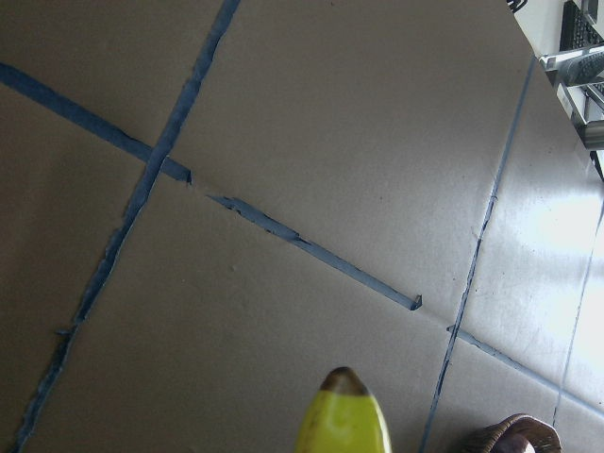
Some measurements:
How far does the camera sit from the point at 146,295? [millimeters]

Around 268 mm.

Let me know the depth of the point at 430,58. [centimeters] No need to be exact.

Depth: 44 cm.

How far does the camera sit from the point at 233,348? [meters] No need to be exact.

About 0.31 m.

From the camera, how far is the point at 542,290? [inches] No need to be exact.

Depth: 26 in.

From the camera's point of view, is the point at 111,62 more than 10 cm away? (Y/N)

Y

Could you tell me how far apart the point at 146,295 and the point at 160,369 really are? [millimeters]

It's about 49 mm.

